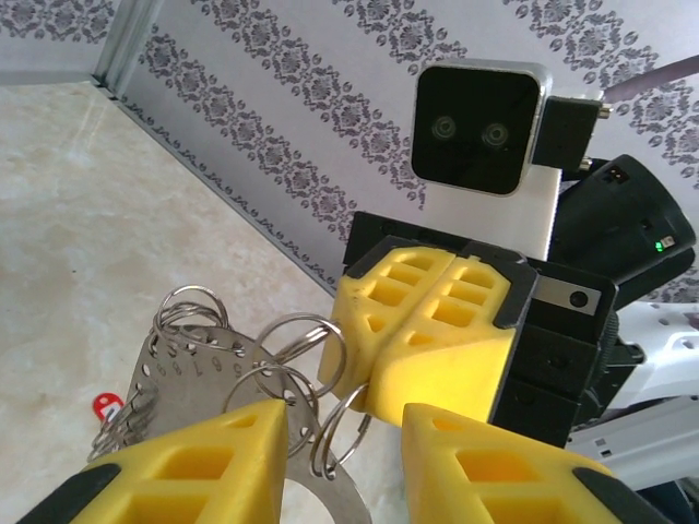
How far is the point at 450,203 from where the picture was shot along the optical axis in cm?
17.2

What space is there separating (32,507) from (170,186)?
0.420 m

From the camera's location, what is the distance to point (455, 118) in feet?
0.491

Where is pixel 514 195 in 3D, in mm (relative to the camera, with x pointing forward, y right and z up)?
(161, 65, 26)

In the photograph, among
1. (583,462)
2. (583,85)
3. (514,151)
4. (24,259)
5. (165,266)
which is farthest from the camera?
(583,85)

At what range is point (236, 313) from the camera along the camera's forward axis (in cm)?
51.8

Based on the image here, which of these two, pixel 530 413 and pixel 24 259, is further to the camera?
pixel 24 259

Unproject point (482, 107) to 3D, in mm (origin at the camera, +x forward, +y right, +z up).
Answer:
(144, 47, 53)

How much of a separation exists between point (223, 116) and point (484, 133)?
25.14 inches

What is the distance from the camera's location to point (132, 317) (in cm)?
42.6

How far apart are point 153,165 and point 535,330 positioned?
58.9 centimetres

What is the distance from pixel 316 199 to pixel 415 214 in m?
0.166

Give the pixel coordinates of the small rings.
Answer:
(311, 349)

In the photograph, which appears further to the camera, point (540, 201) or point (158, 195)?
point (158, 195)

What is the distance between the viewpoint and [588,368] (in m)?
0.149

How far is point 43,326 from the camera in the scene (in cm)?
36.5

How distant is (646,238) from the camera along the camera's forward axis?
197mm

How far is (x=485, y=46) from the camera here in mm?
560
